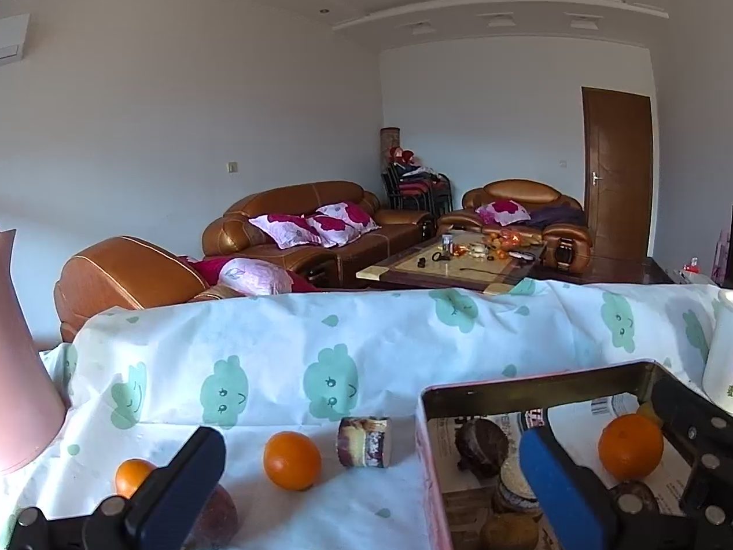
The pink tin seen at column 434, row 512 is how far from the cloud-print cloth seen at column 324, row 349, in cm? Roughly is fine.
17 centimeters

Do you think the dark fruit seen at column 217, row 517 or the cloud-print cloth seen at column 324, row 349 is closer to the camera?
the dark fruit

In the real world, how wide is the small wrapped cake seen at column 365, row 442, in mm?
33 millimeters

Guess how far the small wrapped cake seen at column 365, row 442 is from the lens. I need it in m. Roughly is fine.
0.21 meters

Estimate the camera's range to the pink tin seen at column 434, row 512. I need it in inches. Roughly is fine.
6 inches

